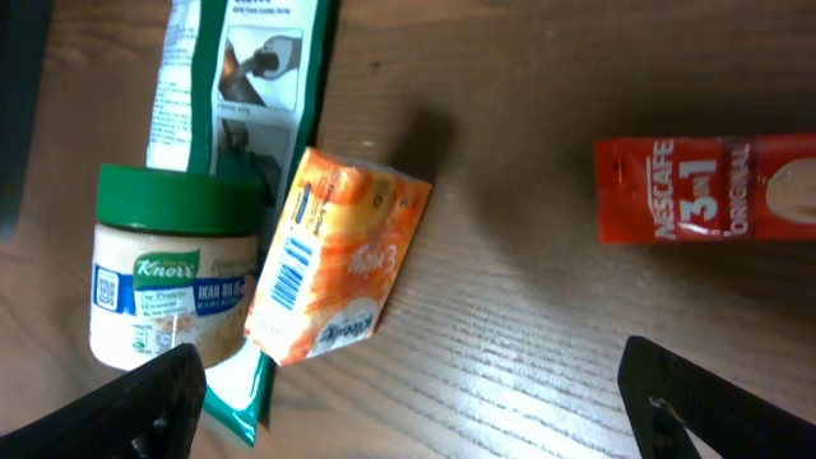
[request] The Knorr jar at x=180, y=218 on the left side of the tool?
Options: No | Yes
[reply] Yes
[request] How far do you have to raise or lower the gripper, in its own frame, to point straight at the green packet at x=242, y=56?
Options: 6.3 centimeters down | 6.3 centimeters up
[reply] 6.3 centimeters up
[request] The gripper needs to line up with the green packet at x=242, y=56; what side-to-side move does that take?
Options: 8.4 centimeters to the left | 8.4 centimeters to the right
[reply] 8.4 centimeters to the left
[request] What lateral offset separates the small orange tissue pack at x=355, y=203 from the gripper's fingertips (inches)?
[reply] 0.6 inches to the left
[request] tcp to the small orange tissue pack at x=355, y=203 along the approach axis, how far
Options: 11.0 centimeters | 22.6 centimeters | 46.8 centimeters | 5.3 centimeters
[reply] 5.3 centimeters
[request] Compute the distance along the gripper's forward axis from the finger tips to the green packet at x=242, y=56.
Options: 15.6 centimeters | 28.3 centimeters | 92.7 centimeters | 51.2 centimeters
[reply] 15.6 centimeters
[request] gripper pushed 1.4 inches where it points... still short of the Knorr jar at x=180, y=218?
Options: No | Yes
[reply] Yes
